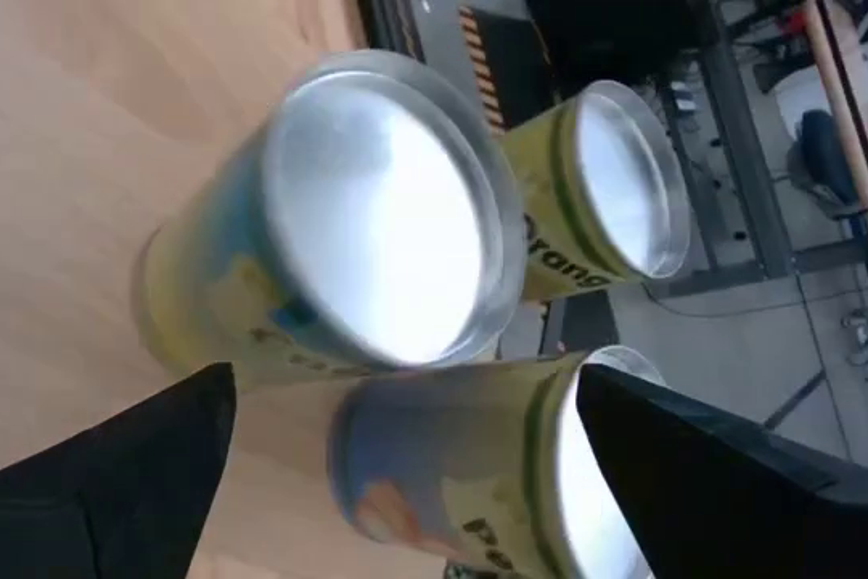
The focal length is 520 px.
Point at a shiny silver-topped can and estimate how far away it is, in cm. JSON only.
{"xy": [335, 264], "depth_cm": 10.6}
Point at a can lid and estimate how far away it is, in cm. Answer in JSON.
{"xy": [386, 177], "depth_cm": 11.8}
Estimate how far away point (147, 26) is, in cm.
18.8
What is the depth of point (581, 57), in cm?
215.1
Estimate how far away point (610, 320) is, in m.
2.187
